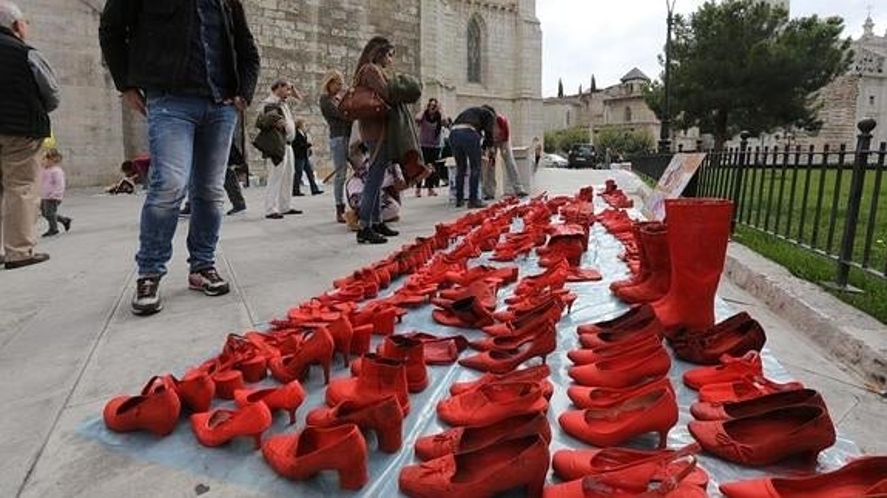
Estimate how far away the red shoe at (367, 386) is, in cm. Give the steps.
Opposite edges: (325, 389), (408, 389)
Real size parallel to the image plane ≈ 27.0 cm
Apparent size = 408 − 325 = 83 px
Focal length ≈ 600 px
Depth = focal length × real size / apparent size = 600 × 27.0 / 83 = 195.2 cm
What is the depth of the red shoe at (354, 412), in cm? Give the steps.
Opposite edges: (308, 413), (401, 445)
Real size parallel to the image plane ≈ 27.9 cm
Apparent size = √((401 − 308)² + (445 − 413)²) = 98 px
Depth = focal length × real size / apparent size = 600 × 27.9 / 98 = 170.8 cm
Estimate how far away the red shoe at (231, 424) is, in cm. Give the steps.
Opposite edges: (193, 432), (272, 419)
Real size parallel to the image plane ≈ 23.8 cm
Apparent size = √((272 − 193)² + (432 − 419)²) = 80 px
Depth = focal length × real size / apparent size = 600 × 23.8 / 80 = 178.5 cm
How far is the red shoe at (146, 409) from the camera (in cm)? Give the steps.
Opposite edges: (103, 407), (181, 407)
Real size parallel to the image plane ≈ 24.1 cm
Apparent size = 181 − 103 = 78 px
Depth = focal length × real size / apparent size = 600 × 24.1 / 78 = 185.4 cm
